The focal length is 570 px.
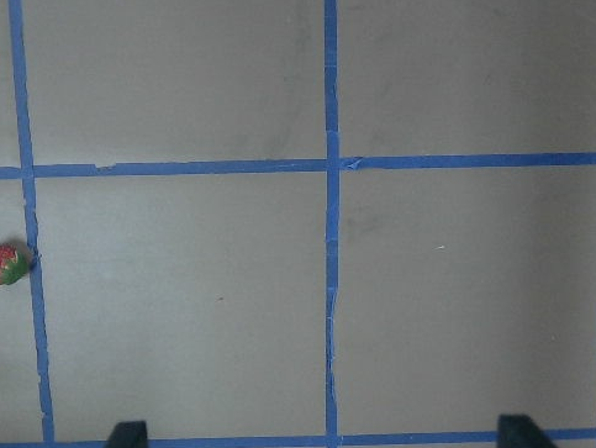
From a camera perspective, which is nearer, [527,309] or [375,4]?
[375,4]

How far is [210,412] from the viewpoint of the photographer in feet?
1.602

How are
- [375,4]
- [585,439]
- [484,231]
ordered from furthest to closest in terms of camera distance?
[585,439] → [484,231] → [375,4]

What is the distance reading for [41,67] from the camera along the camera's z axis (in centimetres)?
44.2

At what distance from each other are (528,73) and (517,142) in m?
0.055

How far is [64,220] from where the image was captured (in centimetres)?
46.0

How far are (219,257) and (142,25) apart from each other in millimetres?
193

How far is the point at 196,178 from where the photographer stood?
46.0 cm

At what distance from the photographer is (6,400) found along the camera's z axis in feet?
1.569

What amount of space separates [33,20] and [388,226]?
32.4 centimetres

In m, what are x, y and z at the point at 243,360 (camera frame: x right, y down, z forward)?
(-0.046, 0.116, 0.483)

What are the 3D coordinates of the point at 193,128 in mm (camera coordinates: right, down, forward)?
(-84, -76, 454)

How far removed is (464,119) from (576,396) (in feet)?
0.852

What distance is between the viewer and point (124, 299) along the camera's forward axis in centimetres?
47.1

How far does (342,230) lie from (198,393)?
0.608 ft

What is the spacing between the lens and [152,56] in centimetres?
44.5

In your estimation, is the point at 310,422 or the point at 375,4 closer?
the point at 375,4

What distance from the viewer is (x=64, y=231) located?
46.1 cm

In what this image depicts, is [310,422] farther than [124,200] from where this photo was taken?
Yes

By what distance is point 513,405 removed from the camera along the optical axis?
501mm

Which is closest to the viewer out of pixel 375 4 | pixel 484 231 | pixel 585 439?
pixel 375 4

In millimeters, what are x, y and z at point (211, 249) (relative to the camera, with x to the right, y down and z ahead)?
(-71, 21, 469)

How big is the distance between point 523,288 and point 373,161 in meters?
0.167
